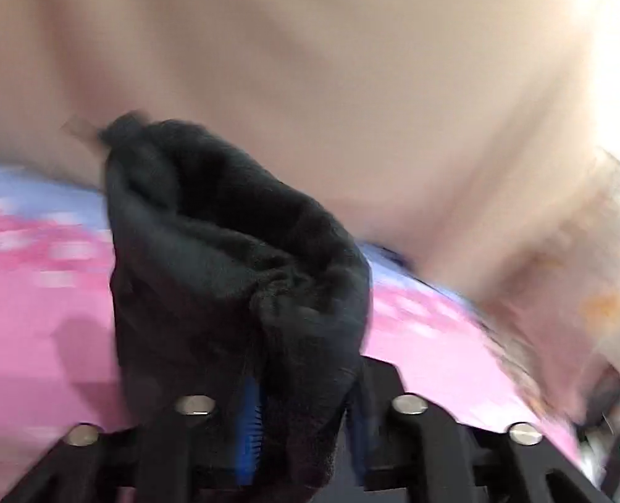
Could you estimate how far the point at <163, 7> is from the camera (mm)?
around 325 millimeters
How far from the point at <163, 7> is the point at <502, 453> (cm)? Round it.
around 44 centimeters
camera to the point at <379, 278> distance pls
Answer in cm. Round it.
around 74 centimeters
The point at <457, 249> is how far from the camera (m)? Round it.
around 0.71 meters
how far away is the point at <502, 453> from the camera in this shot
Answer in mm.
around 65 millimeters
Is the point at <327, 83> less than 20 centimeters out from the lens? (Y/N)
N
